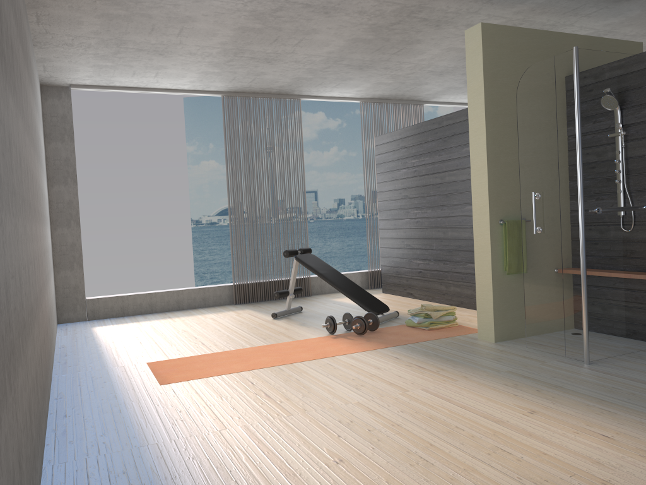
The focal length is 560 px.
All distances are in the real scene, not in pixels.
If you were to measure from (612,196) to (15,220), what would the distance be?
3527 millimetres

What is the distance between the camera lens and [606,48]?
4930mm

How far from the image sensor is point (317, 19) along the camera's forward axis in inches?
189

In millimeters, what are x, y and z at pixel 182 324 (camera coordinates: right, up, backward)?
(-1518, -890, -6050)

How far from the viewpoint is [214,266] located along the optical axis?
37.9 metres

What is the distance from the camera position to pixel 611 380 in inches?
131

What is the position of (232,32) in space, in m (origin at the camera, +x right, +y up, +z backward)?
(-0.81, 1.88, -5.01)

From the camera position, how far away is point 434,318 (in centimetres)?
504

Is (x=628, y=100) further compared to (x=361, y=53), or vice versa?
(x=361, y=53)

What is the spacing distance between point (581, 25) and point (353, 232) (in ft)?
104

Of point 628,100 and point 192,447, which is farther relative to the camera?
point 628,100

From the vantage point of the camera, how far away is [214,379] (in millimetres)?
3831

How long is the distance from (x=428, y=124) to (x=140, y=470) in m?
5.13

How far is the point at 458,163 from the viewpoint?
6078 millimetres

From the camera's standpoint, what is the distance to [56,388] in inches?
150

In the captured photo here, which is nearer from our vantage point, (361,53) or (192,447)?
(192,447)

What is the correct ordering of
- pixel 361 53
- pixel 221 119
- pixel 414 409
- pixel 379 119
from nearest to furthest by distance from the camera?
pixel 414 409 < pixel 361 53 < pixel 379 119 < pixel 221 119

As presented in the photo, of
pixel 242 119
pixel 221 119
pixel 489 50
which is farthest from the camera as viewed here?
pixel 221 119

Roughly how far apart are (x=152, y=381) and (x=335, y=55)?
3785 millimetres

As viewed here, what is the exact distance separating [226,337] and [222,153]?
33.5m

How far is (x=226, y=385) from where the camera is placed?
3.66 meters

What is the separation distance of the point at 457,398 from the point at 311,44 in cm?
374

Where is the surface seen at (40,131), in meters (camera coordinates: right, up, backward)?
(-2.77, 1.09, -5.48)
